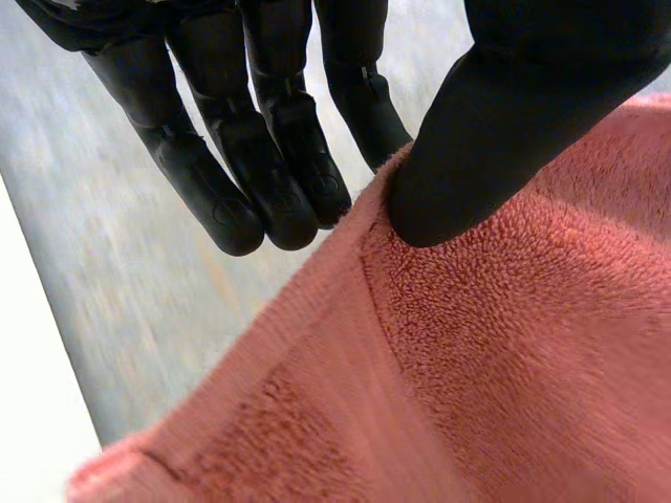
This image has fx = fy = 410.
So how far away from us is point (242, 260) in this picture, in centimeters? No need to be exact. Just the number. 54
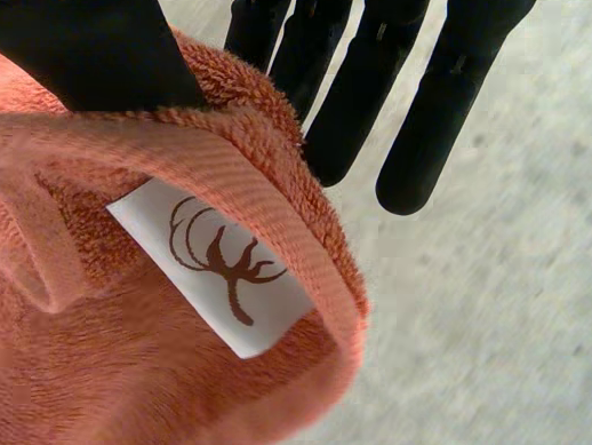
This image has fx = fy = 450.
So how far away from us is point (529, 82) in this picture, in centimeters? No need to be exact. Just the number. 51
